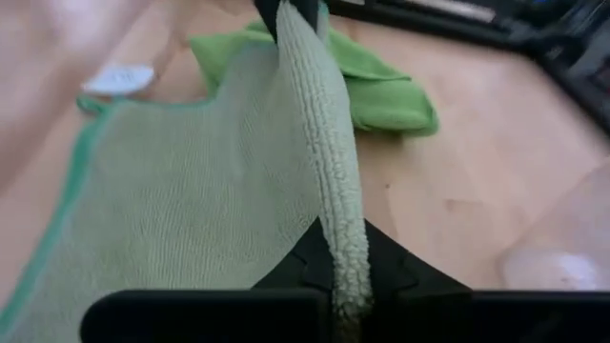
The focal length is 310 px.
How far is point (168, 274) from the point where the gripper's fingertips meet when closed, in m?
0.098

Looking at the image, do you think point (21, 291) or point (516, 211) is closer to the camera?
point (21, 291)

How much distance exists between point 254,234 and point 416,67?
0.988 ft

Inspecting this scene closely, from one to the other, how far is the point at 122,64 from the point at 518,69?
0.498 m

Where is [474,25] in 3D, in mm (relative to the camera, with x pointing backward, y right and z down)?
(-467, 257, -227)

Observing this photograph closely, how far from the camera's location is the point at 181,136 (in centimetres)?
20.9

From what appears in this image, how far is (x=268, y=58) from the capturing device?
0.242 meters

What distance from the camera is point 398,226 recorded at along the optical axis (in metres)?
0.211

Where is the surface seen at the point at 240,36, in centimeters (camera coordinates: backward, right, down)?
(-25.6, -5.5, -11.4)

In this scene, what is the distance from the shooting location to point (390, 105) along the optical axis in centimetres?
25.0

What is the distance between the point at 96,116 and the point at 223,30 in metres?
0.168

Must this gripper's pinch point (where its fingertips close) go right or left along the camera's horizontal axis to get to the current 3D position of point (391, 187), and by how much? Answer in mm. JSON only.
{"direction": "right", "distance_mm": 54}

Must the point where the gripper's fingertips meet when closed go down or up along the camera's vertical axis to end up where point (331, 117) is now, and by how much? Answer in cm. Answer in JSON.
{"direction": "up", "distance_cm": 3.8}

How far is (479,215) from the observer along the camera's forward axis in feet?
0.771

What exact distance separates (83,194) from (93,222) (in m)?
0.020

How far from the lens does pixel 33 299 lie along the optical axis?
0.136 m

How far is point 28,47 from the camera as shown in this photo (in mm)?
239

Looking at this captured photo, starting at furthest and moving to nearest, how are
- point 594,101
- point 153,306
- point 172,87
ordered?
point 594,101, point 172,87, point 153,306

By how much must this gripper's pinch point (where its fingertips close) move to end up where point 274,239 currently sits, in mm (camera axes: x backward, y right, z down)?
(-61, -28, 18)

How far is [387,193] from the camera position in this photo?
0.748 ft

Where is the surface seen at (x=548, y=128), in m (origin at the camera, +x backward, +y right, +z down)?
(-0.348, 0.277, -0.052)

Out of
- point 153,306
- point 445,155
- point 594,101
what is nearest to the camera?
point 153,306

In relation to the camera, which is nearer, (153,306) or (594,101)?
(153,306)

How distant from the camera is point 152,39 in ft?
0.931

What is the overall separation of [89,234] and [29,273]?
2.8 centimetres

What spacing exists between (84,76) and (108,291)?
175 millimetres

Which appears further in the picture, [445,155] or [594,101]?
[594,101]
